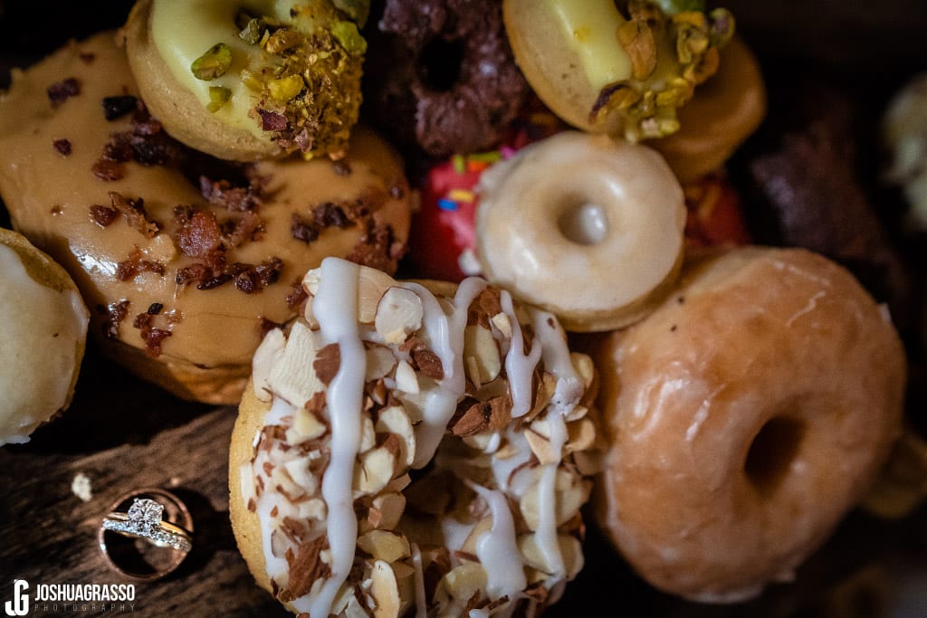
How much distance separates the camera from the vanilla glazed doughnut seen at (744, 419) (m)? 0.218 m
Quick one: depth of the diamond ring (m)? 0.205 m
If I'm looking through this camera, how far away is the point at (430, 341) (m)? 0.190 m
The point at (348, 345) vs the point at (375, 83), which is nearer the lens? The point at (348, 345)
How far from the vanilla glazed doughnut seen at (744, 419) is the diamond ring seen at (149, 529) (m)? 0.128 m
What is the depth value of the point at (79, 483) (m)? 0.208 m
